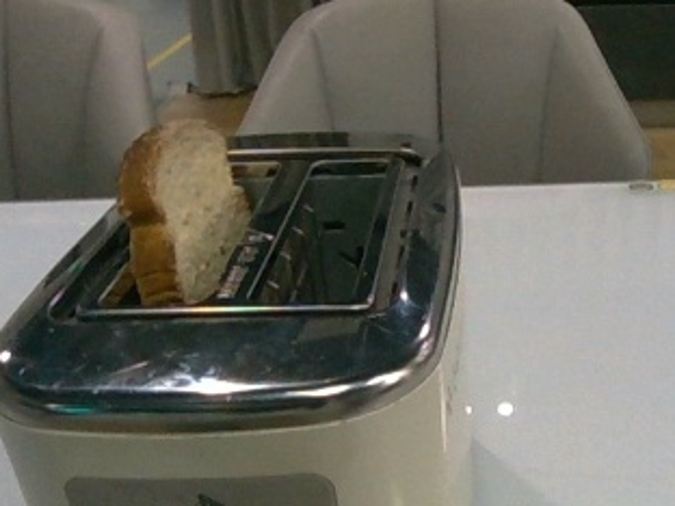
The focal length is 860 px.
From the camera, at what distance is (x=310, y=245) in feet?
1.35

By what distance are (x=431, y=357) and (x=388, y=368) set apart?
0.02 m

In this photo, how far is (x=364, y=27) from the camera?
1.06 meters

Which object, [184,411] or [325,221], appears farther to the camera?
[325,221]

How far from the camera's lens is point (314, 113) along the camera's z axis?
1040 mm

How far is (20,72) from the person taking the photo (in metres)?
1.12

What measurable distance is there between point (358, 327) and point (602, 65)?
806 millimetres

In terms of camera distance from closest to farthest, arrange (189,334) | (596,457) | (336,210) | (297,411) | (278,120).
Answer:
1. (297,411)
2. (189,334)
3. (336,210)
4. (596,457)
5. (278,120)

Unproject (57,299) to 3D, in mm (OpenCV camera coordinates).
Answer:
(-96, 17, 317)

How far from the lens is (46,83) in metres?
1.10

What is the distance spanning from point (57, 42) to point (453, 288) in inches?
35.53

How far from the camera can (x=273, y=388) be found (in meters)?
0.26

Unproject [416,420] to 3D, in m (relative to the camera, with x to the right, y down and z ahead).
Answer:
(0.026, 0.055, 0.277)

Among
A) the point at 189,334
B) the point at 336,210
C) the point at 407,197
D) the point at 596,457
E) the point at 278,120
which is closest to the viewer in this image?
the point at 189,334

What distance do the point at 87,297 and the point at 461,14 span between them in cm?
83.0

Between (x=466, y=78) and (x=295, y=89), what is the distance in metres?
0.21

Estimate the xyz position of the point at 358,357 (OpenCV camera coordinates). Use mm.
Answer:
(7, 33, 268)

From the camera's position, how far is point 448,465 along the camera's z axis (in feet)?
1.03

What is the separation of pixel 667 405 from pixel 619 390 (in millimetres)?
33

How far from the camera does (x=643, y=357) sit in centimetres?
58.0

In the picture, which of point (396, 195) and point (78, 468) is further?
point (396, 195)

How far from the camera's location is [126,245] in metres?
0.36

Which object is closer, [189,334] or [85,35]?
[189,334]
